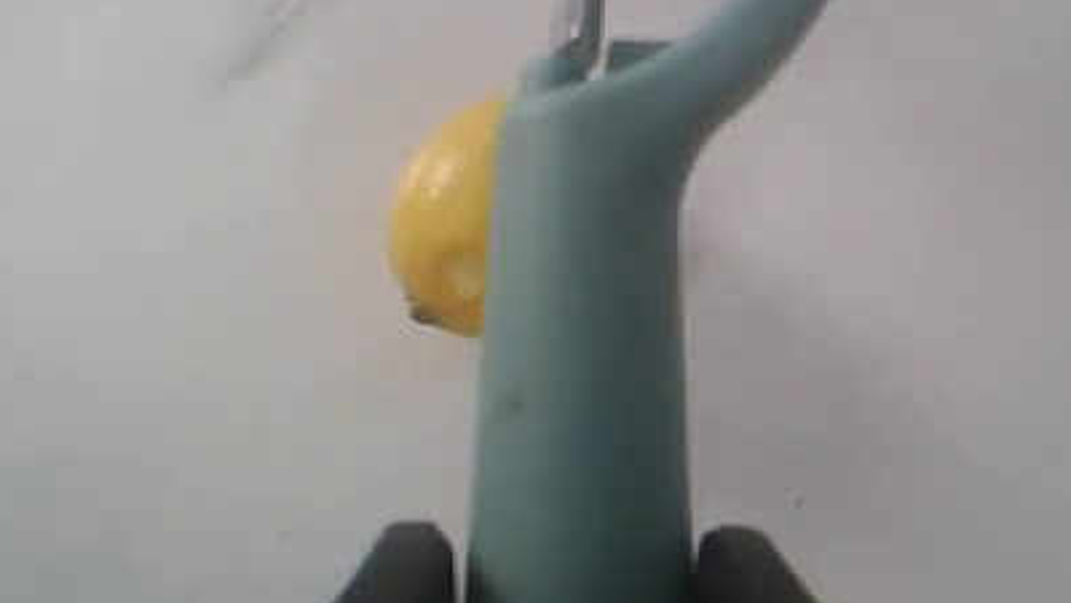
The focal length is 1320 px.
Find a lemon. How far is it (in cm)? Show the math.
Pixel: (437, 237)
Opposite edges: (429, 323), (452, 118)
Size in the image = sqrt((452 - 429)^2 + (323 - 118)^2) = 206 px
Actual size ≈ 5.3 cm
Distance = focal length * actual size / size in the image = 1320 * 5.3 / 206 = 34.0 cm
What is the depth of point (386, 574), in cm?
10.6
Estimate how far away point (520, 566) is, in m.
0.109
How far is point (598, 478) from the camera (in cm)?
11.2
